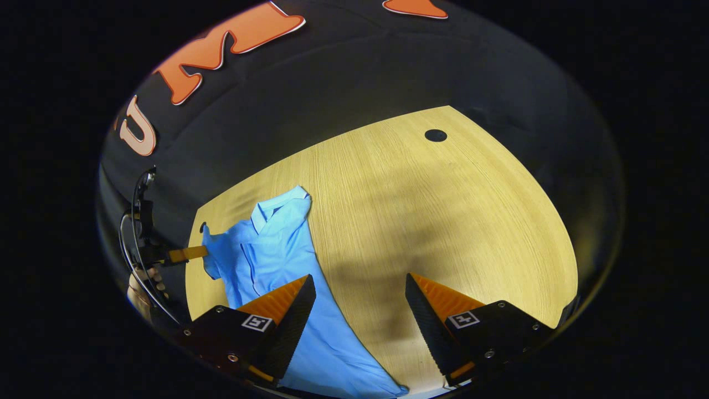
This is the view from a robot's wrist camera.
### Is pixel (416, 216) more remote from the camera than pixel (306, 169)? Return a boolean.
false

### Is pixel (345, 240) more remote from the camera than pixel (498, 269)? Return a boolean.
true

### Range to pixel (279, 86)?
Maybe 289 mm.

### Quick one: depth of pixel (404, 209)?
It's roughly 296 mm from the lens.

### Checking: how far is pixel (320, 269) from my camera right now?
About 283 mm from the camera.

